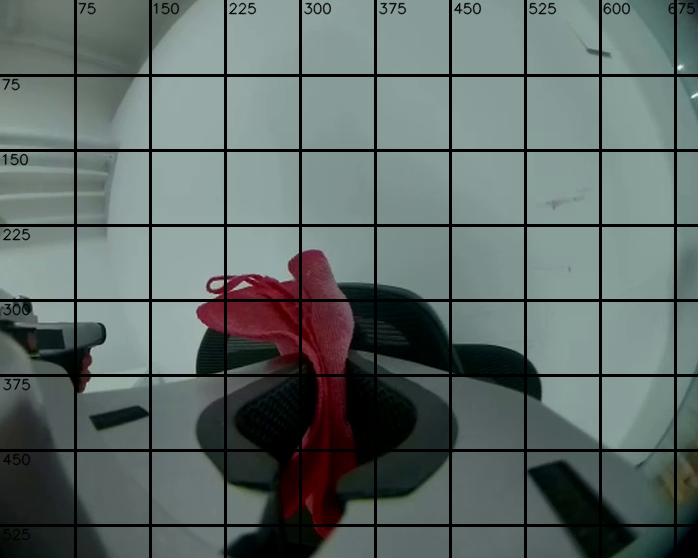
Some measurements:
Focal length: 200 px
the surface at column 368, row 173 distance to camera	0.27 metres
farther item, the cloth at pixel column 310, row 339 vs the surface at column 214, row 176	The surface at column 214, row 176
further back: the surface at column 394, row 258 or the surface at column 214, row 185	The surface at column 214, row 185
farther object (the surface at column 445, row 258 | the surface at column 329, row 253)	The surface at column 329, row 253
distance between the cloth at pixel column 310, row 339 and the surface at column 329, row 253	0.23 metres
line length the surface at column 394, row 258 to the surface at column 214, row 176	0.44 metres
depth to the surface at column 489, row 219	0.24 metres
